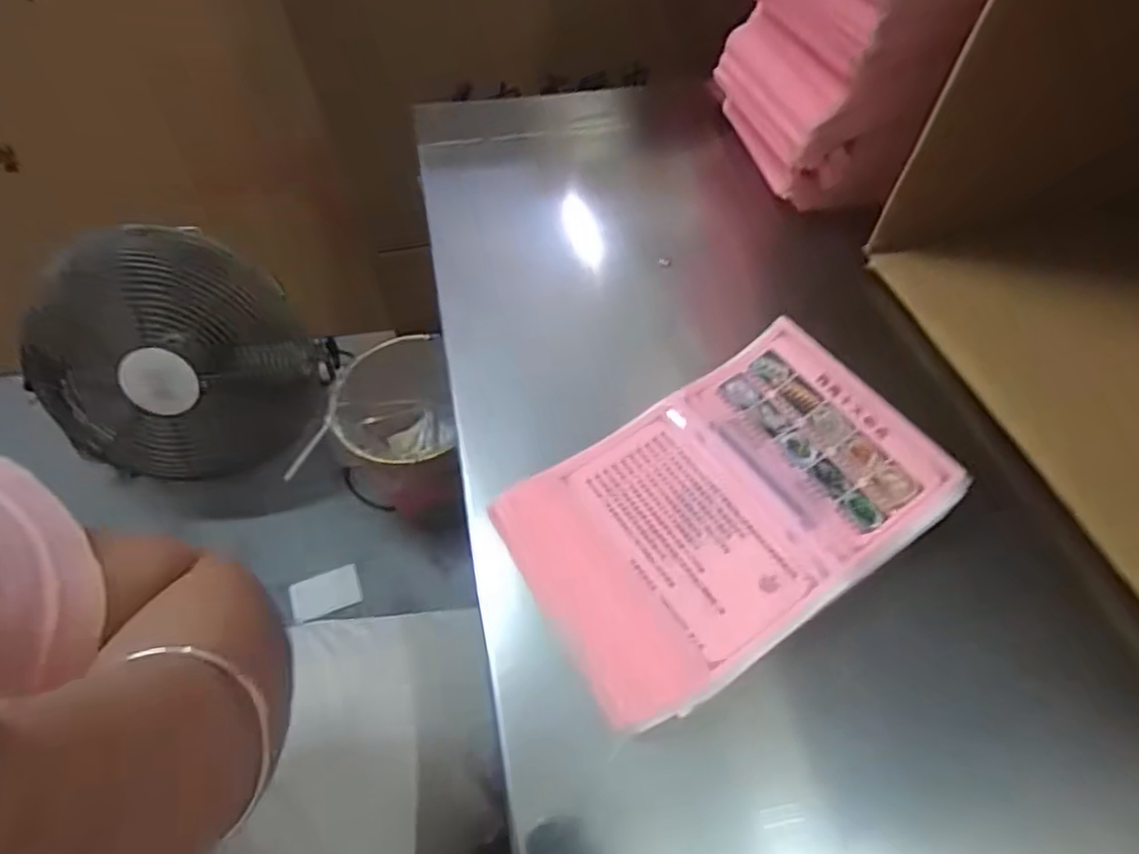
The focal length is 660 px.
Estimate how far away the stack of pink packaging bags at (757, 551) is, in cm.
32.0
